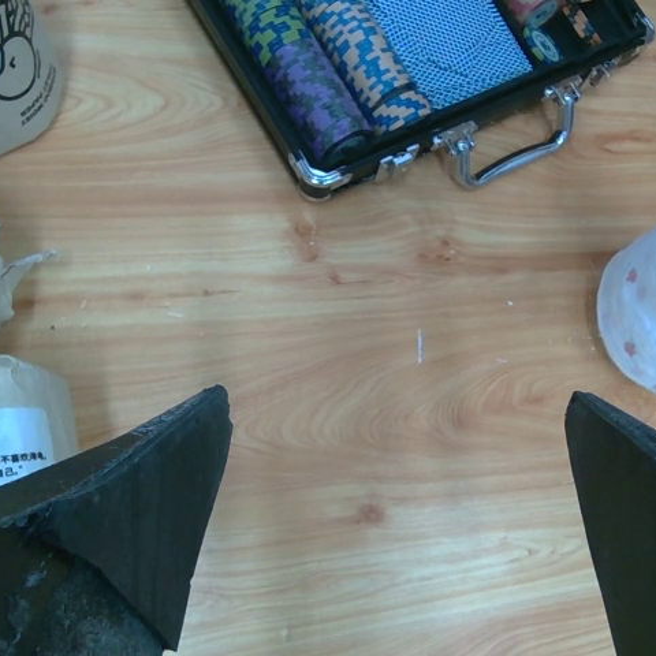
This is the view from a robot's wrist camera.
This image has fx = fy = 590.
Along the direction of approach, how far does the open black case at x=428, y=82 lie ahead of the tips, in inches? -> 11.4 inches
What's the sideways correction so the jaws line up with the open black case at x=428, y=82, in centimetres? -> Right by 1.7 centimetres
